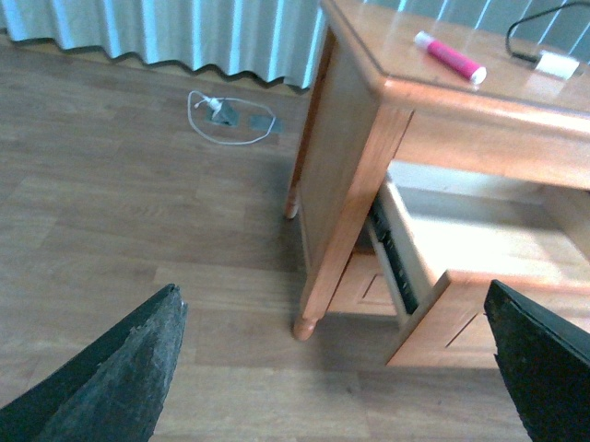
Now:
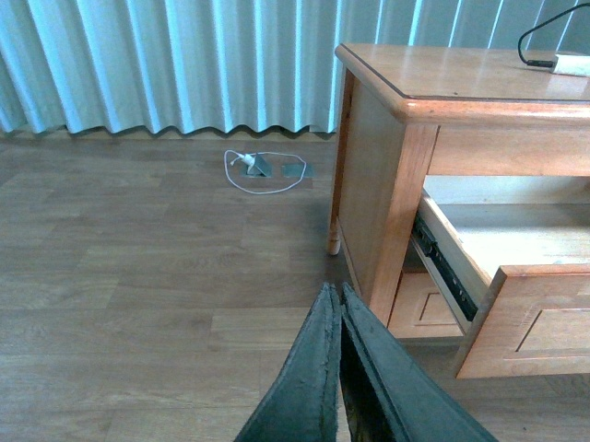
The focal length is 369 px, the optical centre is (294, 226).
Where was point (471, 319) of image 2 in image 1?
[410, 313]
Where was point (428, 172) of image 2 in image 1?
[394, 157]
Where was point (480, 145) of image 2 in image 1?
[450, 136]
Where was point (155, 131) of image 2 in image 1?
[114, 55]
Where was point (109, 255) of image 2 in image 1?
[48, 189]
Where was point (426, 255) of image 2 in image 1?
[378, 240]
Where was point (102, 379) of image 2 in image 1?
[29, 323]
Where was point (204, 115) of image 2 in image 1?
[171, 46]
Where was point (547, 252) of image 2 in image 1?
[492, 250]
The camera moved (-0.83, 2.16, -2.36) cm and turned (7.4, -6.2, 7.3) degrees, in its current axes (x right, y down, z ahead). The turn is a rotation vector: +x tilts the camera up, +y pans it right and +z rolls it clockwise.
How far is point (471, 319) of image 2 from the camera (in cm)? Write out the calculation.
In image 1: (410, 313)
Lens distortion: small
Corrected for the turn = (410, 313) rotated by (-7.4, 6.2, -7.3) degrees = (475, 350)
Disparity in y = 350 − 319 = 31 px
Pixels from centre = 350 − 226 = 124 px
Depth = (focal length × move down − pixels from centre × move ahead) ÷ disparity = (369 × 2.16 − 124 × (-2.36)) ÷ 31 = (797.04 − (-292.64)) ÷ 31 = 1089.68 ÷ 31 = 35.2 cm
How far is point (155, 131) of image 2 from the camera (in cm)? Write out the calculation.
In image 1: (114, 55)
Lens distortion: small
Corrected for the turn = (114, 55) rotated by (-7.4, 6.2, -7.3) degrees = (152, 135)
Disparity in y = 135 − 131 = 4 px, too small to triangulate
Estimated depth ≈ 160.5 cm
